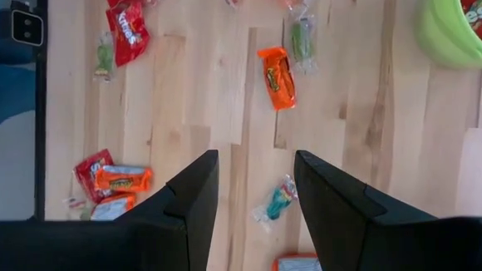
### If the aim is to nudge the green cup so it ends up nearer the red candy packet at x=125, y=17, should the gripper contact the green cup on its left or right side from the camera's perspective?
Right.

### To make space for a caption beside the red candy packet at x=125, y=17, away from the green cup, should the image be padded on the right or left edge?
Left.

### If the true camera distance of the green cup were mistakenly recorded as the distance of the red candy packet at x=125, y=17, would the recorded value for the red candy packet at x=125, y=17 be too high or too low?
Too low.

